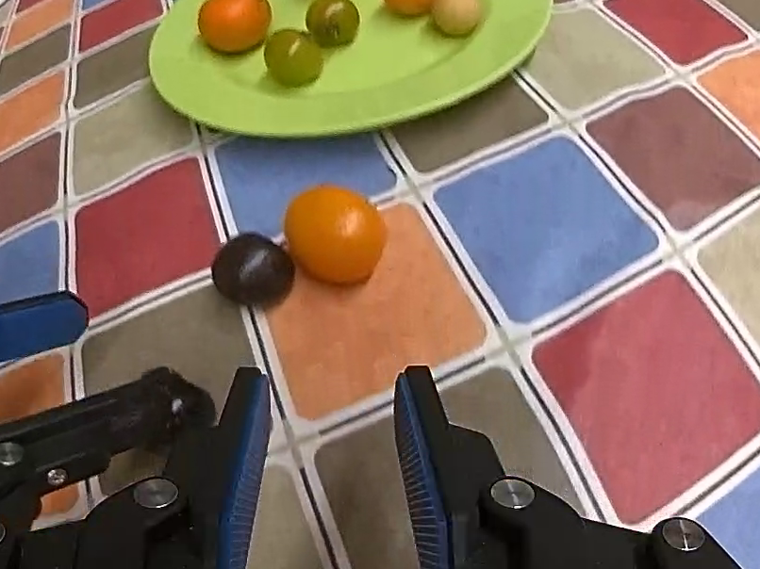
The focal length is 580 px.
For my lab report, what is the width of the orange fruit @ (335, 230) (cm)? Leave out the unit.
3.6

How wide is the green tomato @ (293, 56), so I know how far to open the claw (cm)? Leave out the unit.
2.8

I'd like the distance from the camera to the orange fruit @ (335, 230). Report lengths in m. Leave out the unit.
0.194

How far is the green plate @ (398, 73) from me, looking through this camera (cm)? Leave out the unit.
27.3

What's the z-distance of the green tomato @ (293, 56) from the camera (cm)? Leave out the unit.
26.5

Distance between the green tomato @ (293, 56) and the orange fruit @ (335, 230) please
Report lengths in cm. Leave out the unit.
11.0

